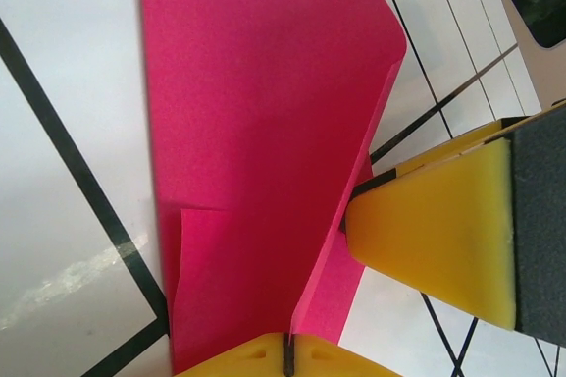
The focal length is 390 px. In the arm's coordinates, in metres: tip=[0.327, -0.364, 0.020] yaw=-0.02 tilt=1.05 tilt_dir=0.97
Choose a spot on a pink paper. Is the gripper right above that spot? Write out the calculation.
Pink paper: at (271, 68)
Spot straight below the gripper: (259, 353)
Gap right in the image ≈ -0.003 m
Gap up in the image ≈ 0.087 m
Image right, in the arm's axes = (cos(yaw), sin(yaw)) = (cos(-0.02), sin(-0.02)) = (1.000, -0.020)
Image up, in the arm's axes = (-sin(yaw), cos(yaw)) = (0.020, 1.000)
Move = gap right · image right + gap up · image up = -0.003 · (1.000, -0.020) + 0.087 · (0.020, 1.000) = (-0.001, 0.087) m
Goal = tip + move = (0.327, -0.364) + (-0.001, 0.087) = (0.326, -0.277) m
Length of the move = √((-0.001)² + 0.087²) = 0.087 m
Lined up (within 0.02 m)? 0.087 ≥ 0.02, so no
